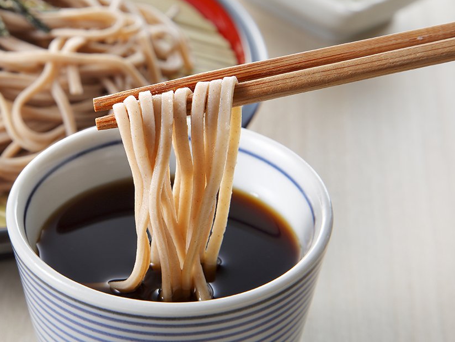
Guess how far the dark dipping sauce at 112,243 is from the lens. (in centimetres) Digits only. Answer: 27.3
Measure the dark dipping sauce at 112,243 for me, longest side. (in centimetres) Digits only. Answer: 6.8
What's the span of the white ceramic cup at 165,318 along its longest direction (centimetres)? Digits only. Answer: 7.3
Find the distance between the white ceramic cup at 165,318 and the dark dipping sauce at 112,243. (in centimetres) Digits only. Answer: 5.2
